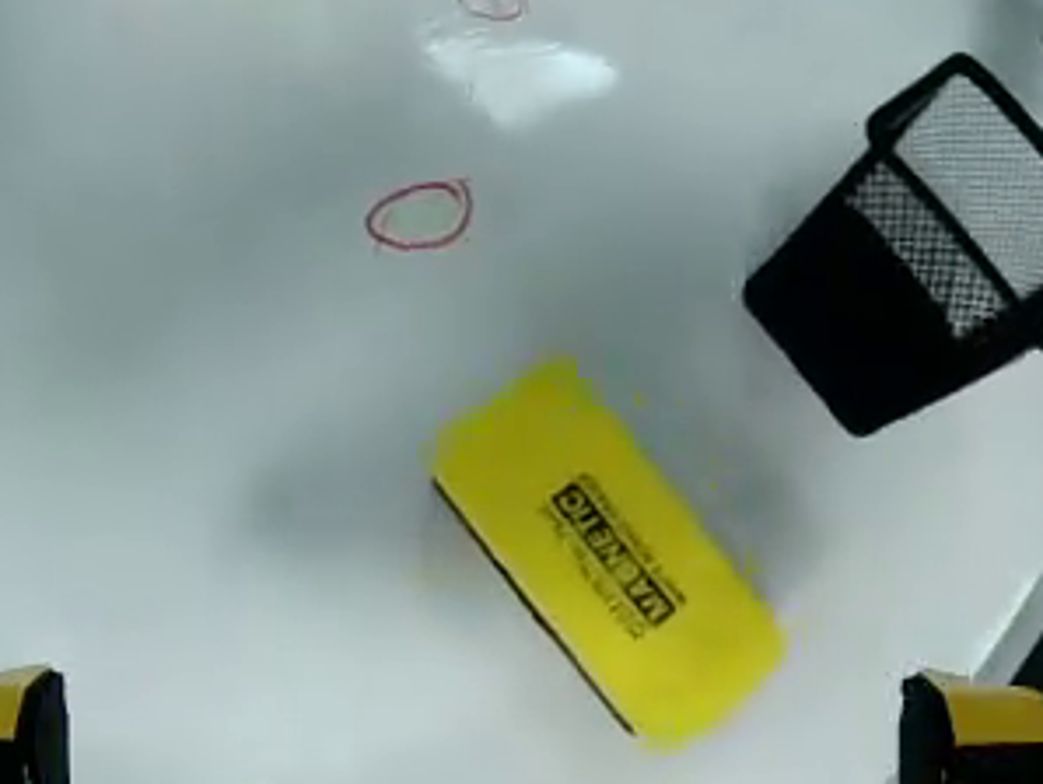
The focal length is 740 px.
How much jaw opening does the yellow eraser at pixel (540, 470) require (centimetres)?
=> About 5 cm.
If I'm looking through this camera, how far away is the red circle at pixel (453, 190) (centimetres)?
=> 26 cm from the camera.
